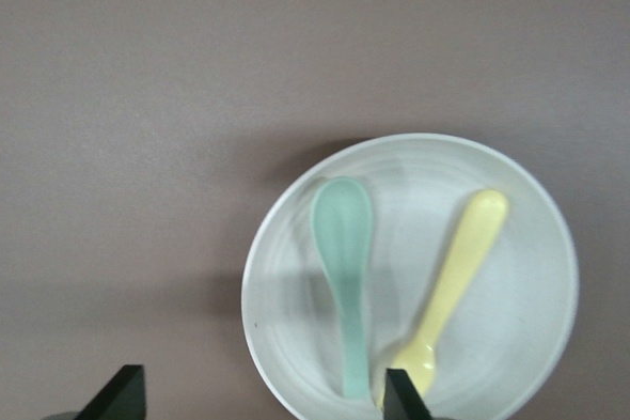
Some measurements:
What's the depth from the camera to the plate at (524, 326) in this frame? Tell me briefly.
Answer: 26.7cm, roughly.
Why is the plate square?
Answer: It isn't square; it's round.
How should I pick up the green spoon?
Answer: Grip it gently by its narrow handle.
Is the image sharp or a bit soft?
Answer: A bit soft.
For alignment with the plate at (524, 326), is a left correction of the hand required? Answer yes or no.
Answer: No
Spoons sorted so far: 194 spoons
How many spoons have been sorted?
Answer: So far, 194 spoons have been sorted.
